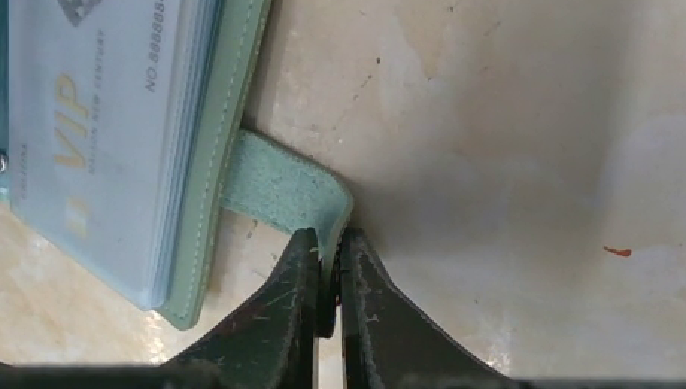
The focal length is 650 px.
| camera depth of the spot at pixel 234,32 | 13.3 cm |
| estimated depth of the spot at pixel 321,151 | 14.6 cm |
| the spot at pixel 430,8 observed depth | 12.2 cm |
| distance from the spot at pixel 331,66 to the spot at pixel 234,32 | 2.1 cm |
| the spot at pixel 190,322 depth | 17.2 cm |
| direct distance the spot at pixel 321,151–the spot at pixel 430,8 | 4.1 cm |
